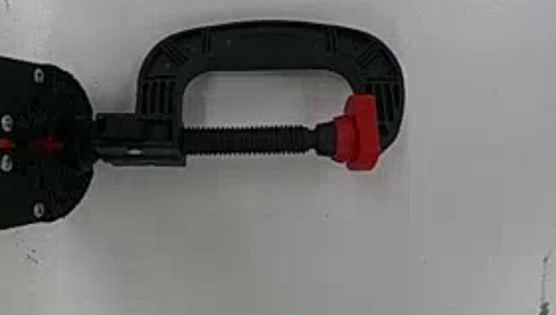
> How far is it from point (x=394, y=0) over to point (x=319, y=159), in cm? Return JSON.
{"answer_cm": 8.2}
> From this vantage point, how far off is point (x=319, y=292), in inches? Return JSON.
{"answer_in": 8.5}
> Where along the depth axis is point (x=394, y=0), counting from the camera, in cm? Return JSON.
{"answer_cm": 20.6}
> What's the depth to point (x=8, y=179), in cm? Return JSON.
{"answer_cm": 12.8}
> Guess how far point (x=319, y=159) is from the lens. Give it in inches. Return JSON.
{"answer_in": 8.2}
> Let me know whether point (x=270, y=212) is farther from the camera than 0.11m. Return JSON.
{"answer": true}
